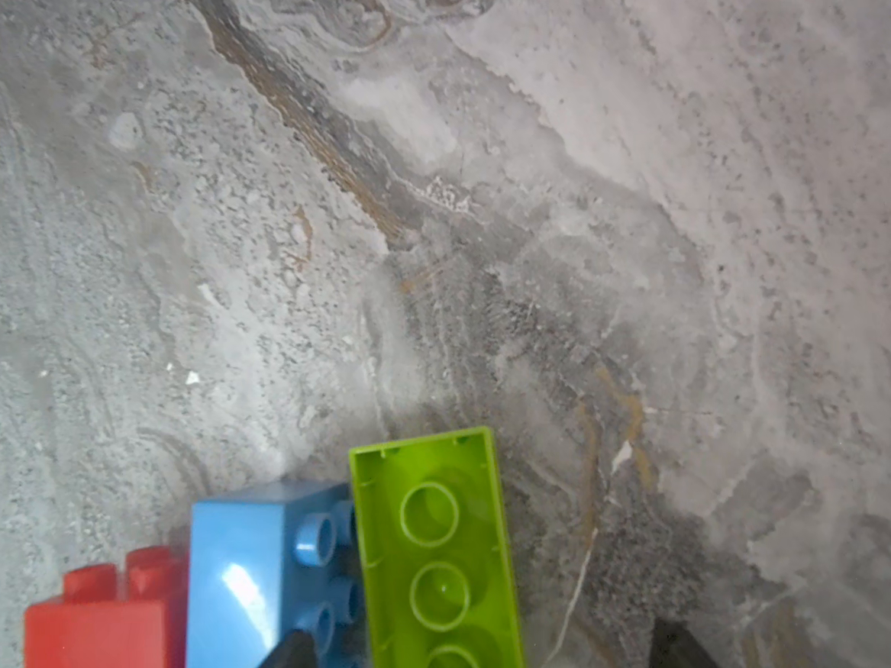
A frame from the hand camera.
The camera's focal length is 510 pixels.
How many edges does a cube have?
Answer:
A cube has twelve edges.
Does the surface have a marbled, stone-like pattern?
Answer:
Yes, it does
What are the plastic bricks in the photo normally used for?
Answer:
Building toy models
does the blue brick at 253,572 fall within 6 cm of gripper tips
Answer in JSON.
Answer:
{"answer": true}
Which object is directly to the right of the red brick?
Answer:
The blue brick
